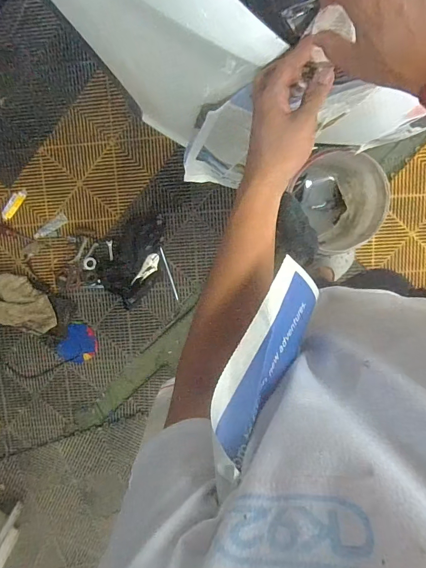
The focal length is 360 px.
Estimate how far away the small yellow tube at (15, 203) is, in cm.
139.7
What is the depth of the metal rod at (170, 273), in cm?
139.4
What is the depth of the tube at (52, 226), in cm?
139.7
